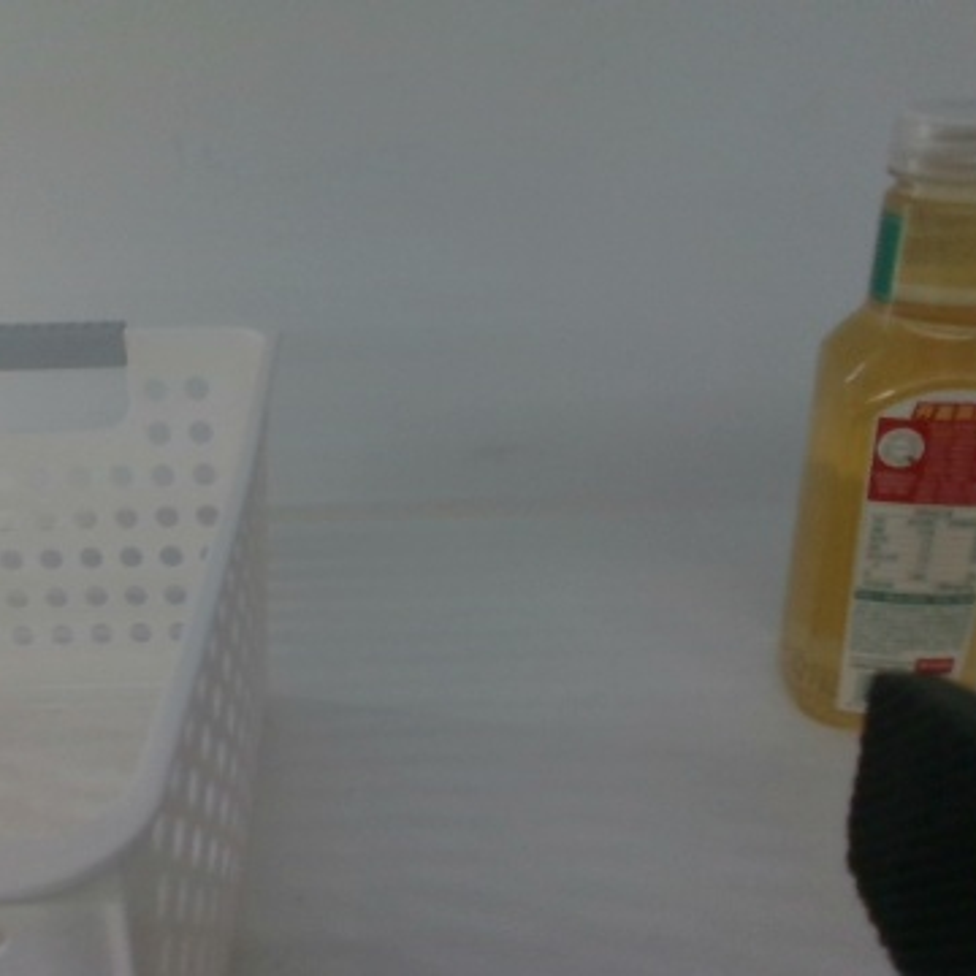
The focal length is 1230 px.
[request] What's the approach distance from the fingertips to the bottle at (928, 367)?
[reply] 26.0 centimeters.
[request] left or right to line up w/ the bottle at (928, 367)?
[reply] Right.
